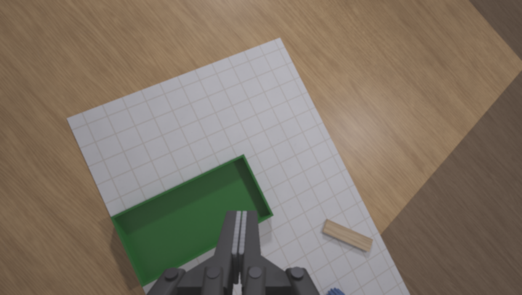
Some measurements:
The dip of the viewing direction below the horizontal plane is 77 deg.
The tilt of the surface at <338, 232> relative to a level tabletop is 0 deg.
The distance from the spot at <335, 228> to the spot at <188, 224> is 10.7 inches.
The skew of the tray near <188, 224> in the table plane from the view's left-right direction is 26 deg.
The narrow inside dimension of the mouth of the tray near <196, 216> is 4.5 inches.
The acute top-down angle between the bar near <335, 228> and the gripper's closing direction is 24 deg.
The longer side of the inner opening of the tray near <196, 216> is 9.1 inches.
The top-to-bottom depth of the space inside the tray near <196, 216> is 0.8 inches.
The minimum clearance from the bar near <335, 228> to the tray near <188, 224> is 4.1 inches.
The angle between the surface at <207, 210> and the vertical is 90 deg.
